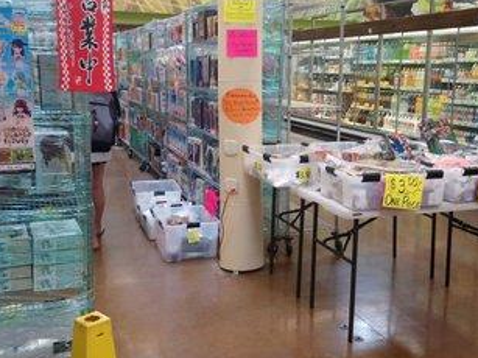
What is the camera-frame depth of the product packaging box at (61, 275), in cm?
280.8
